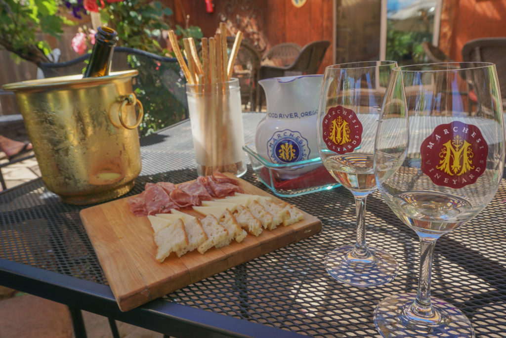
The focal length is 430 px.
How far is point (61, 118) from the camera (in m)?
0.535
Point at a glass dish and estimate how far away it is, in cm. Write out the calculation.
Position in the image: (296, 182)
Endpoints: (251, 164), (338, 186)
Span in pixels = √((338 − 251)² + (186 − 164)²) = 90 px
Actual span ≈ 11.8 cm
Distance from the camera = focal length × actual span / span in pixels = 430 × 11.8 / 90 = 56.4 cm
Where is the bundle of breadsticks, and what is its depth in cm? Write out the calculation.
Position in the image: (211, 101)
Endpoints: (204, 37), (220, 171)
Span in pixels = √((220 − 204)² + (171 − 37)²) = 135 px
Actual span ≈ 19.1 cm
Distance from the camera = focal length × actual span / span in pixels = 430 × 19.1 / 135 = 60.8 cm
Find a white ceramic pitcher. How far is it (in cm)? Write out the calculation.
Position in the image: (289, 121)
Endpoints: (282, 177), (295, 76)
Span in pixels = √((295 − 282)² + (177 − 76)²) = 102 px
Actual span ≈ 13.5 cm
Distance from the camera = focal length × actual span / span in pixels = 430 × 13.5 / 102 = 56.9 cm
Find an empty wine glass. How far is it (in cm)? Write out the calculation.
Position in the image: (354, 160)
Endpoints: (351, 63), (359, 286)
Span in pixels = √((359 − 351)² + (286 − 63)²) = 223 px
Actual span ≈ 21.8 cm
Distance from the camera = focal length × actual span / span in pixels = 430 × 21.8 / 223 = 42.0 cm
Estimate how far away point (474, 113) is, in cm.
33.1
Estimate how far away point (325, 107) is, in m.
0.429
